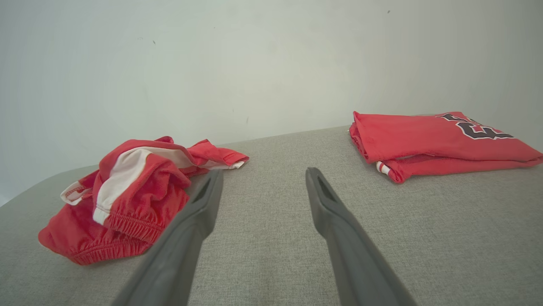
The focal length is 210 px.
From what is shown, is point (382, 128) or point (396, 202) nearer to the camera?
point (396, 202)

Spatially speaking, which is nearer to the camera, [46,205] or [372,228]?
[372,228]

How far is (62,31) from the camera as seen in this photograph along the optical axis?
0.531 meters

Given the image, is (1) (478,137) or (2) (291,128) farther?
(2) (291,128)

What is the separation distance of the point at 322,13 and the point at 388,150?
1.347ft

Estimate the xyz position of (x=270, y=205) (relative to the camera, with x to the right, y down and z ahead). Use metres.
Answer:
(-0.002, 0.045, 0.260)

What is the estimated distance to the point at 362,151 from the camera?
11.96 inches

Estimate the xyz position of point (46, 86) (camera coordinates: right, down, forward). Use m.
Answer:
(-0.684, -0.251, 0.596)

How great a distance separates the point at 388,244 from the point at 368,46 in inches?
20.22

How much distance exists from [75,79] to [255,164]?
0.648 m

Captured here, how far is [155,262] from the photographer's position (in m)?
0.061

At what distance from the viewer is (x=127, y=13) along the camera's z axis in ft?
1.673

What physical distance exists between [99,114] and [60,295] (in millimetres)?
613

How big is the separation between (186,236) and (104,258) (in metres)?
0.224

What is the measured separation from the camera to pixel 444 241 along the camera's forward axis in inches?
7.36

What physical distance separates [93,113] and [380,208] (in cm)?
81.8

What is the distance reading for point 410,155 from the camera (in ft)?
0.864

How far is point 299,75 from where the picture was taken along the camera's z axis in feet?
1.830

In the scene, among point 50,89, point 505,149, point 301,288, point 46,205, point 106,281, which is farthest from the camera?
point 50,89

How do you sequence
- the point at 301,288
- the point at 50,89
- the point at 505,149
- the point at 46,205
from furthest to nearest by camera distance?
the point at 50,89, the point at 46,205, the point at 505,149, the point at 301,288

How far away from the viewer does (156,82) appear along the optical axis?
584mm

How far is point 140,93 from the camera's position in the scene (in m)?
0.600

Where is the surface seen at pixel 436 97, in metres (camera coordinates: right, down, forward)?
(0.452, -0.197, 0.559)
